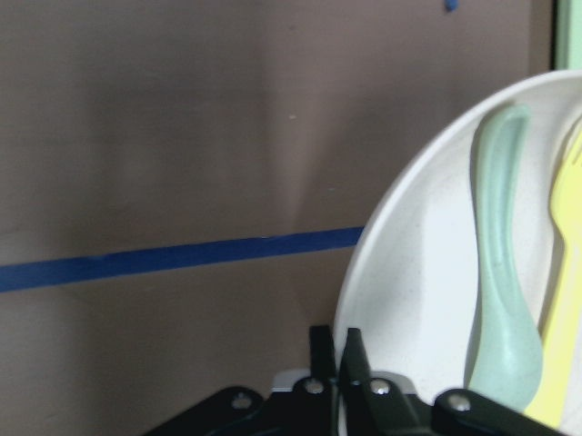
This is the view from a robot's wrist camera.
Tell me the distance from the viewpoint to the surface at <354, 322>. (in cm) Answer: 17.7 centimeters
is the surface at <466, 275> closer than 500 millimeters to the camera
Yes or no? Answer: Yes
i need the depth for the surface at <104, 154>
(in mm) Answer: 180 millimeters
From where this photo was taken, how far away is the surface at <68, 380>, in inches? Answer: 7.2 inches
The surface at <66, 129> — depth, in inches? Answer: 6.8 inches
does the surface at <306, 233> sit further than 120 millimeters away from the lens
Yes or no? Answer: Yes
